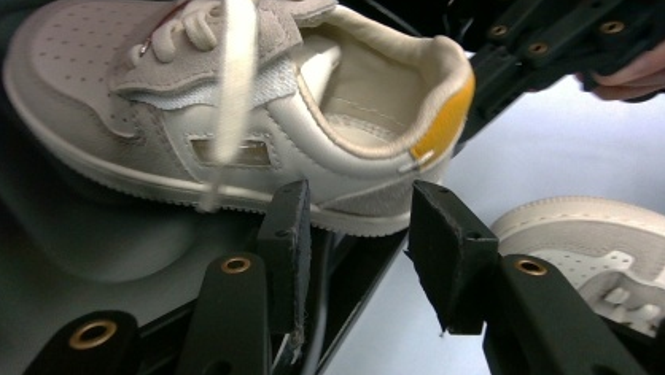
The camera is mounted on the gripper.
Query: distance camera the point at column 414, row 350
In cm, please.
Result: 21.4
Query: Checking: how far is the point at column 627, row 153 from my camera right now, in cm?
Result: 31.7
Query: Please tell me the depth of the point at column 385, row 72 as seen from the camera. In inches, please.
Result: 5.4
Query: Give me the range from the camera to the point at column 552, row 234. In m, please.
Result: 0.190
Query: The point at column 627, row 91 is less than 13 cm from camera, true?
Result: No.
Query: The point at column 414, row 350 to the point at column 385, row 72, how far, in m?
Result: 0.169
